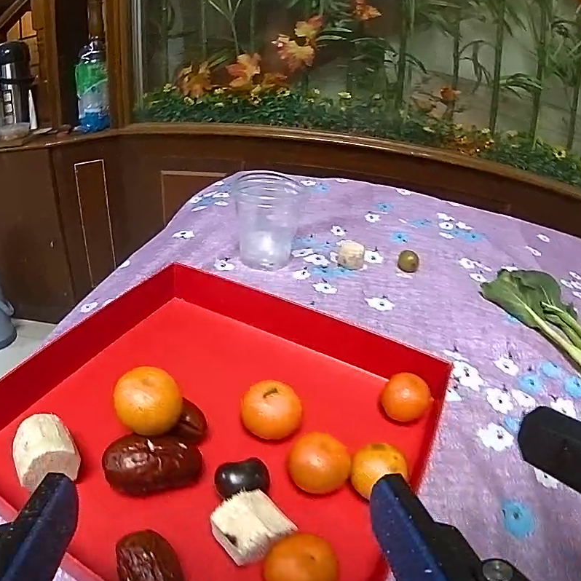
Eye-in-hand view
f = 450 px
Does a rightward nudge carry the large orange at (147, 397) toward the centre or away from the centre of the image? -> toward the centre
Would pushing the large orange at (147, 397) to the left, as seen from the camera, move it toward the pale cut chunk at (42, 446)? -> yes
